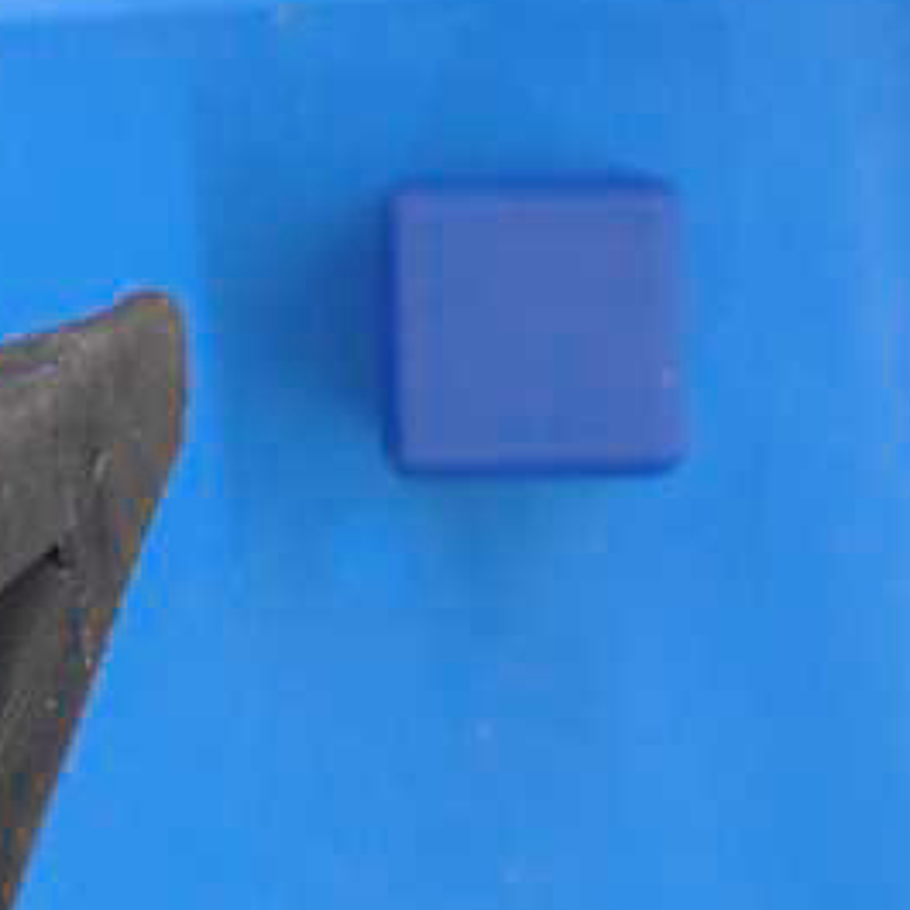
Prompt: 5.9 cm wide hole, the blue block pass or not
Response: Yes

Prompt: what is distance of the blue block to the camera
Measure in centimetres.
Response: 29 cm from the camera.

